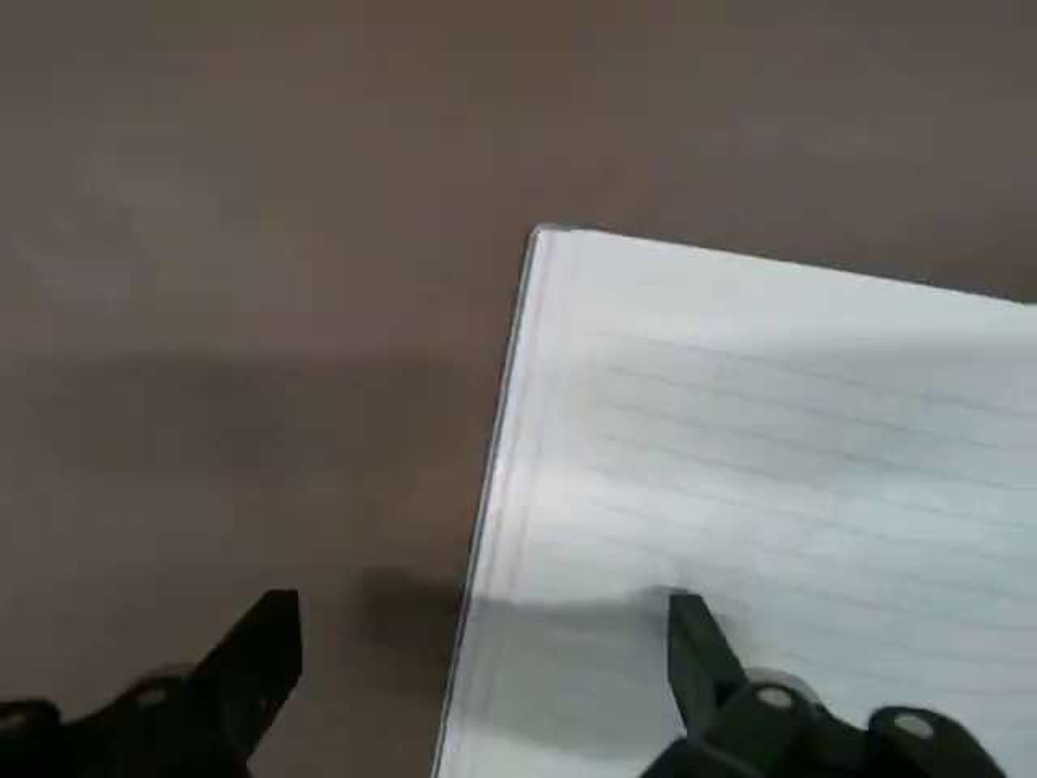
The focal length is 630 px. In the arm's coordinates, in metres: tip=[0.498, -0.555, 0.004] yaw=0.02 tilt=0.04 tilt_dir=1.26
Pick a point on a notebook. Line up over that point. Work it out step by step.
Notebook: at (794, 444)
Going straight down, the gripper lands at: (488, 595)
Error right in the image: about 0.075 m
Error up in the image: about 0.039 m
Image right, in the arm's axes = (cos(yaw), sin(yaw)) = (cos(0.02), sin(0.02)) = (1.000, 0.020)
Image up, in the arm's axes = (-sin(yaw), cos(yaw)) = (-0.020, 1.000)
Move = error right * image right + error up * image up = 0.075 * (1.000, 0.020) + 0.039 * (-0.020, 1.000) = (0.074, 0.041) m
New position = tip + move = (0.498, -0.555) + (0.074, 0.041) = (0.572, -0.514) m
Length of the move = sqrt(0.074^2 + 0.041^2) = 0.085 m
Lined up before moving (within 0.02 m)? 0.085 >= 0.02, so no
